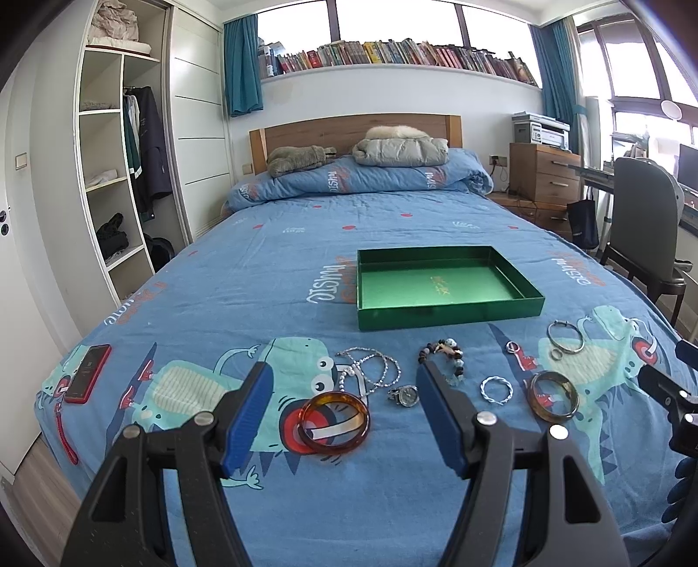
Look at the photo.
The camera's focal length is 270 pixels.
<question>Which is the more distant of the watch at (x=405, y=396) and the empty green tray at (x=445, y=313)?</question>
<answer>empty green tray</answer>
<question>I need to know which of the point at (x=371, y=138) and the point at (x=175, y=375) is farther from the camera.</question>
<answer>point at (x=371, y=138)</answer>
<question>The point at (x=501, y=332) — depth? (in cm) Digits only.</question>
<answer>32.9</answer>
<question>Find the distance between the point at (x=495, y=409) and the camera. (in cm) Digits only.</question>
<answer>23.4</answer>
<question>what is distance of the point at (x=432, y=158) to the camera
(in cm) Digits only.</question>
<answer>129.9</answer>
